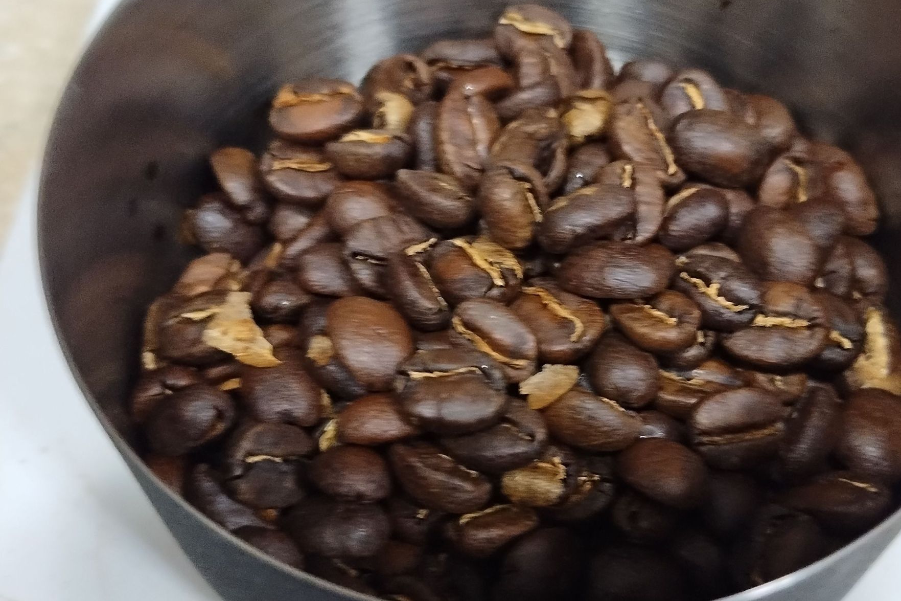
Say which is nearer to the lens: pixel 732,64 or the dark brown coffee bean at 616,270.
The dark brown coffee bean at 616,270

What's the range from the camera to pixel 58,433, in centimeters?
13.6 cm

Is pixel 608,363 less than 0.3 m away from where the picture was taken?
Yes

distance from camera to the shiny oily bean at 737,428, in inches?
5.0 in

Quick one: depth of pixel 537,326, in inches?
5.1 in

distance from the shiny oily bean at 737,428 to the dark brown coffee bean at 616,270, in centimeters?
1.9 cm

